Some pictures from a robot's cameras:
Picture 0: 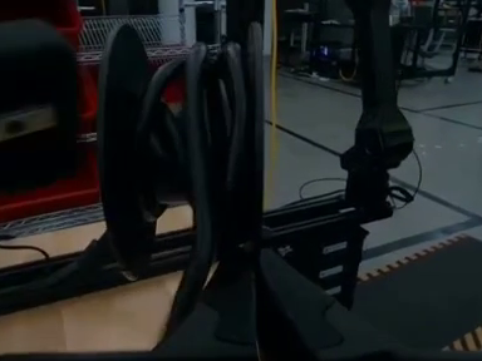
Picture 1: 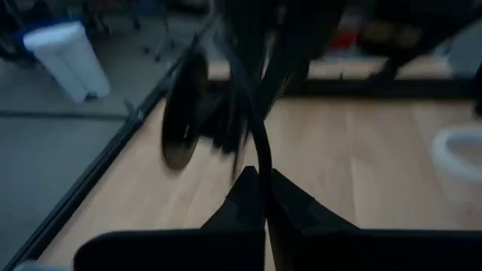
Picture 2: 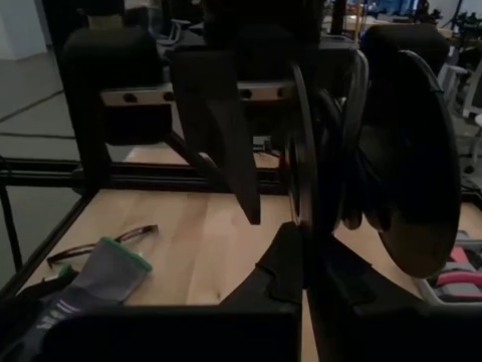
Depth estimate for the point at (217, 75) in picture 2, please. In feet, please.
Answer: approx. 0.5 feet
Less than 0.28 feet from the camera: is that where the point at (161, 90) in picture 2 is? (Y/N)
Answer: N
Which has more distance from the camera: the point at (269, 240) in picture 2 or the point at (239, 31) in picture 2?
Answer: the point at (269, 240) in picture 2
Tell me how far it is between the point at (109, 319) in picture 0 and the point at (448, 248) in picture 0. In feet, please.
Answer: approx. 6.1 feet
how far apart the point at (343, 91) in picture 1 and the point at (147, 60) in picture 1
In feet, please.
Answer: approx. 9.0 feet
